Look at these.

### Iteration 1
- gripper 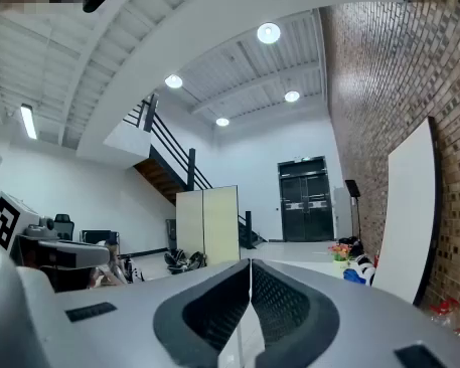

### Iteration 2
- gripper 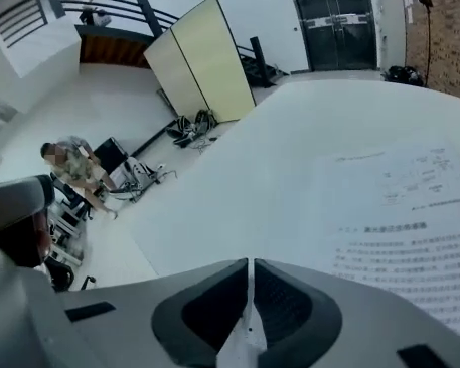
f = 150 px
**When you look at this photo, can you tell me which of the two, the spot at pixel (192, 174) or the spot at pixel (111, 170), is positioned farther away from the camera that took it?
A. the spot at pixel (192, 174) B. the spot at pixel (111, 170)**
B

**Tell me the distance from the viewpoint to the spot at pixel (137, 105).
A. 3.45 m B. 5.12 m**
A

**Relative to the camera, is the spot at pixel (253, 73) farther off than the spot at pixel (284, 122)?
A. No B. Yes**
B

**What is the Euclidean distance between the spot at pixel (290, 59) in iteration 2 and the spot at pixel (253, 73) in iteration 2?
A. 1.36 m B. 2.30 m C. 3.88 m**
A

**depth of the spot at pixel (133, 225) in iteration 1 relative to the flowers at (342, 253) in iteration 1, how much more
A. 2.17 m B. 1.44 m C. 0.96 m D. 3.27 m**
D

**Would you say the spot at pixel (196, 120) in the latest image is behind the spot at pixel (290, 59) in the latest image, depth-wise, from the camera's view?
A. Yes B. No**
B

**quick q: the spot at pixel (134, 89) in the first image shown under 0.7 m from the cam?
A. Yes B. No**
B

